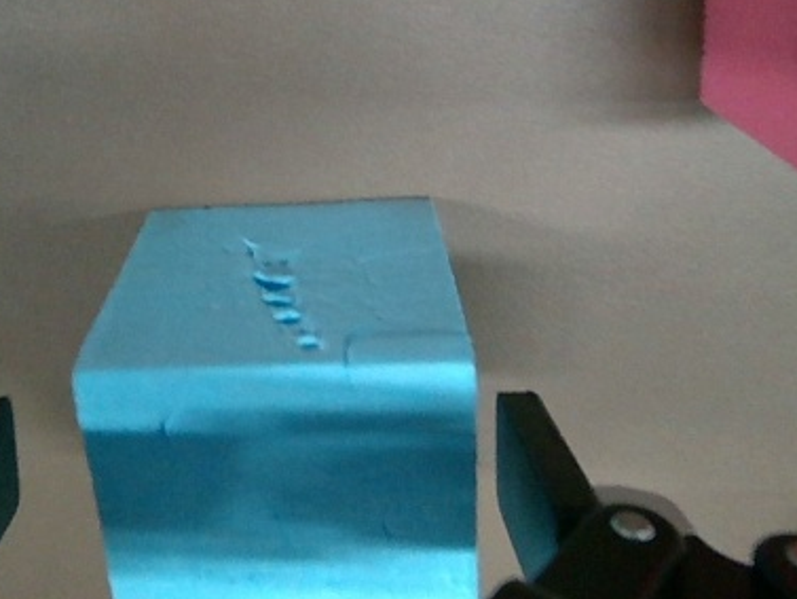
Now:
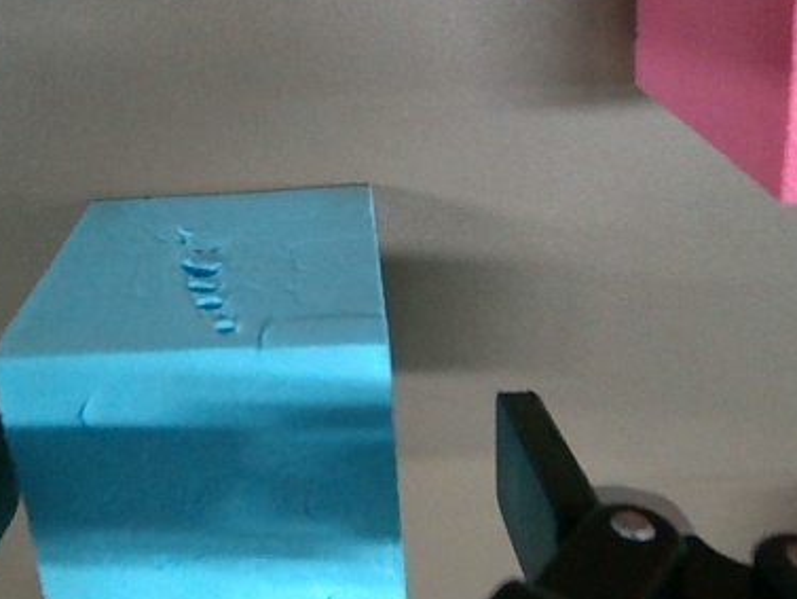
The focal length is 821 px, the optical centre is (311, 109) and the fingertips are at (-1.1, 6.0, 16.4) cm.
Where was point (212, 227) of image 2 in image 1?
[277, 239]
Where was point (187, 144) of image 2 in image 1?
[240, 153]
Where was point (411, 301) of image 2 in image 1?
[472, 314]
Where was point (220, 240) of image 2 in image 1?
[288, 252]
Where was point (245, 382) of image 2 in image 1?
[329, 397]
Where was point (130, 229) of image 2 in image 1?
[194, 240]
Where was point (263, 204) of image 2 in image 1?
[326, 216]
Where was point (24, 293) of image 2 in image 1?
[95, 304]
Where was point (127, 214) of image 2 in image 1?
[189, 224]
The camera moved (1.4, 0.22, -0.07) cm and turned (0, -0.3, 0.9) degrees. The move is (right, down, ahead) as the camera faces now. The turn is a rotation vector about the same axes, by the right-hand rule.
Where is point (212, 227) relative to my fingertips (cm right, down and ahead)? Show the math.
In image 1: (277, 239)
Lens distortion: small
Without the rotation = (277, 239) rotated by (0, 0.3, -0.9) degrees = (283, 239)
Shift in x = 283 - 212 = 71 px
Pixels from centre = 283 - 311 = -28 px
Depth = (focal length * move right - pixels from centre * move ahead) / shift = (821 * 1.4 - (-28) * (-0.07)) / 71 = (1149.4 - 1.96) / 71 = 1147.44 / 71 = 16.2 cm
Right of the camera = (x - centre x) * depth / focal length = (212 - 311) * 16.2 / 821 = -2.0 cm
Down from the camera = (y - centre y) * depth / focal length = (227 - 109) * 16.2 / 821 = 2.3 cm
Offset = (right, down, depth) - fingertips = (-2.0, 2.3, 16.2) - (-1.1, 6.0, 16.4) = (-0.9, -3.7, -0.2) cm
Between the fingers? no
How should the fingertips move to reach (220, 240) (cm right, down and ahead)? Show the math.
In image 1: (288, 252)
Lens distortion: small
Without the rotation = (288, 252) rotated by (0, 0.3, -0.9) degrees = (295, 252)
Shift in x = 295 - 220 = 75 px
Pixels from centre = 295 - 311 = -16 px
Depth = (focal length * move right - pixels from centre * move ahead) / shift = (821 * 1.4 - (-16) * (-0.07)) / 75 = (1149.4 - 1.12) / 75 = 1148.28 / 75 = 15.3 cm
Right of the camera = (x - centre x) * depth / focal length = (220 - 311) * 15.3 / 821 = -1.7 cm
Down from the camera = (y - centre y) * depth / focal length = (240 - 109) * 15.3 / 821 = 2.4 cm
Offset = (right, down, depth) - fingertips = (-1.7, 2.4, 15.3) - (-1.1, 6.0, 16.4) = (-0.6, -3.6, -1.1) cm
Between the fingers? no
